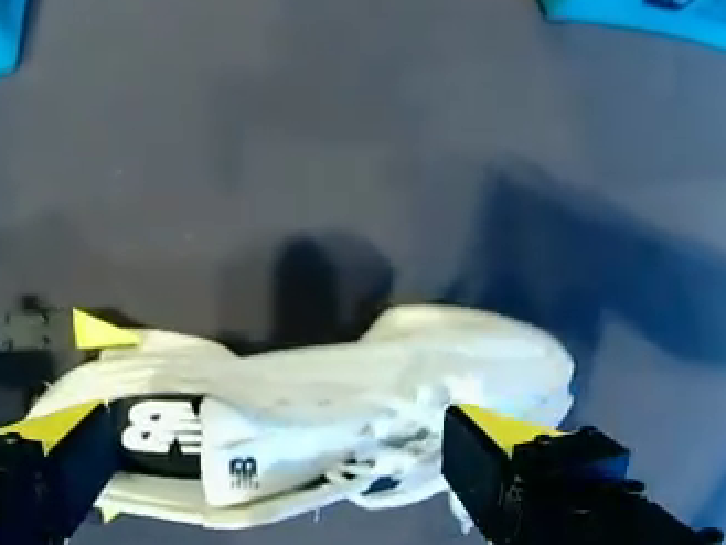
Euclidean distance the surface at (468, 482) to the surface at (140, 206): 242 millimetres
Euclidean distance the surface at (572, 111) to the surface at (504, 521): 315 millimetres
Euclidean distance the surface at (482, 168) to the surface at (290, 1): 174 millimetres
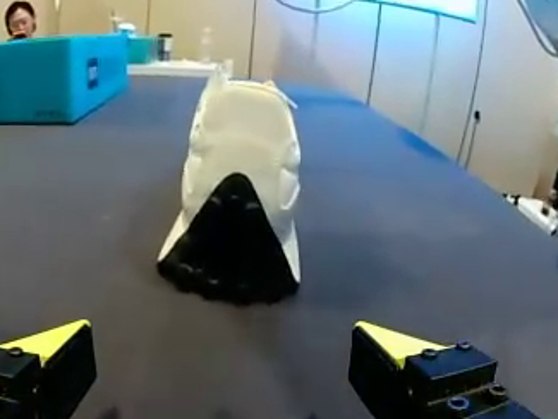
Euclidean distance the surface at (50, 2) to the surface at (236, 157): 3105 millimetres
Euclidean distance the surface at (284, 388) to the surface at (236, 378): 24 millimetres
Euclidean distance the surface at (225, 59) to the surface at (282, 7): 527 millimetres
